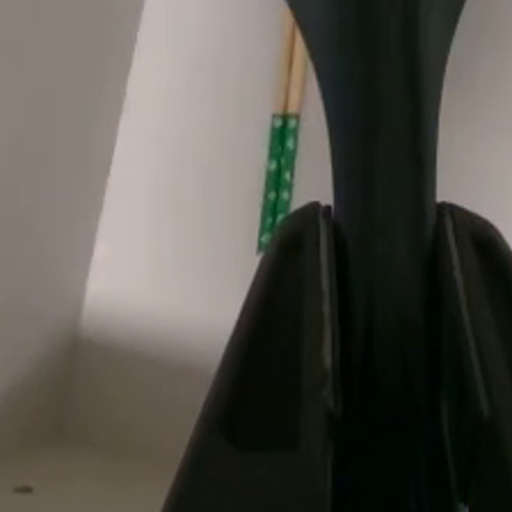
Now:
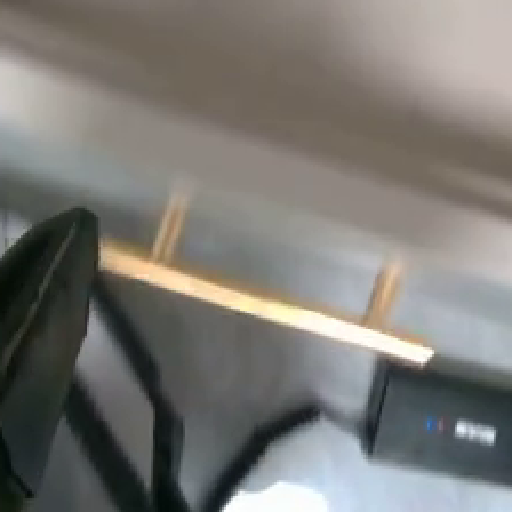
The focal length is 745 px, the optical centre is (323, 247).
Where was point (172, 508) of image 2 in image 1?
out of view
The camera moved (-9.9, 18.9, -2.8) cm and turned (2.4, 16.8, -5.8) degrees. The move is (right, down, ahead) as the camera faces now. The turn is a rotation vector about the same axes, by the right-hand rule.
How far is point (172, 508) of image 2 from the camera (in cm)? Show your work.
Same point in image 1: out of view, so can't triangulate
Estimated depth: about 56.4 cm
